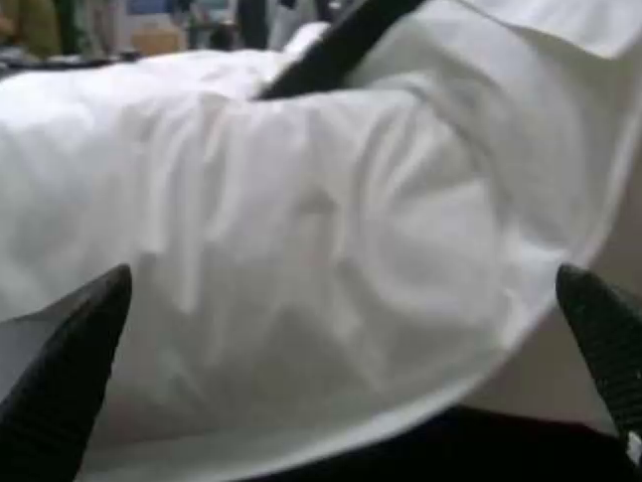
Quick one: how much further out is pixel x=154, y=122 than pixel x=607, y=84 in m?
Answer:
About 0.093 m
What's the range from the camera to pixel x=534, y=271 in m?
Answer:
About 0.350 m
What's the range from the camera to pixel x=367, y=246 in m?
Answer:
About 0.382 m
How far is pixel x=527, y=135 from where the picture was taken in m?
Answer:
About 0.350 m
